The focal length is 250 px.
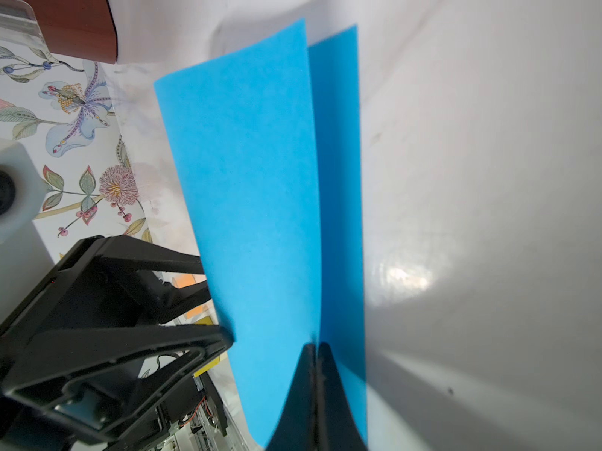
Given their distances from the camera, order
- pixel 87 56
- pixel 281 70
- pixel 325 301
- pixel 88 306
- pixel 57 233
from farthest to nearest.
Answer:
1. pixel 57 233
2. pixel 87 56
3. pixel 88 306
4. pixel 325 301
5. pixel 281 70

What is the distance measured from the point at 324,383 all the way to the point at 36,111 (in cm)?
75.3

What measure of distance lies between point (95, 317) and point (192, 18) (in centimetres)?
15.6

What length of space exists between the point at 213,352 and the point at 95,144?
2.175 feet

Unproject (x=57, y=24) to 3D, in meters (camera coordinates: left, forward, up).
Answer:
(0.256, 0.270, 0.199)

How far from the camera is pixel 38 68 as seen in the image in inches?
20.43

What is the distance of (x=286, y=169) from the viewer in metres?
0.072

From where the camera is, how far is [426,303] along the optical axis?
6.1cm

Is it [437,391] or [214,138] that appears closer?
[437,391]

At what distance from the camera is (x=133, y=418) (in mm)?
138

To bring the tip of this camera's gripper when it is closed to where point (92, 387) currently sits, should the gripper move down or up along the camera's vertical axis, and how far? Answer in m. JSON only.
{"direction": "down", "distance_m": 0.025}

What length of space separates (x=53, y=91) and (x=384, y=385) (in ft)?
2.525

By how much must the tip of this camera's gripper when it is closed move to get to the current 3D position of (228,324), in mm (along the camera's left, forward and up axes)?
(42, 40, -2)

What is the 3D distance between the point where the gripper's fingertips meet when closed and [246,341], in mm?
48

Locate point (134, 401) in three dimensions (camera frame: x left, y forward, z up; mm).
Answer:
(85, 139, -85)

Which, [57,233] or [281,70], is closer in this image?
[281,70]

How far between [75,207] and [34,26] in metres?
0.415

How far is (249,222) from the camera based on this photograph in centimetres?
9.4

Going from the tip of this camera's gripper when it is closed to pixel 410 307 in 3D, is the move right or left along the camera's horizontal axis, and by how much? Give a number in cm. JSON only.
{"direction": "right", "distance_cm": 2.5}

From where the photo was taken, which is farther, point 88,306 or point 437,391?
point 88,306

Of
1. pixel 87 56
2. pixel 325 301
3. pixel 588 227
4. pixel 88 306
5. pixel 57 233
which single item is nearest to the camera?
pixel 588 227

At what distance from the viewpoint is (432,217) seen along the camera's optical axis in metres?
0.052

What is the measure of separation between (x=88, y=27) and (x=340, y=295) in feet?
1.279

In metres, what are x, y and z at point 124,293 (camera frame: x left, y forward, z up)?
(0.113, 0.171, -0.041)

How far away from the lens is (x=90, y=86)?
567 mm

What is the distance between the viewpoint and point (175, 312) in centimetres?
18.3

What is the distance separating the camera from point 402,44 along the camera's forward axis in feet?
0.151
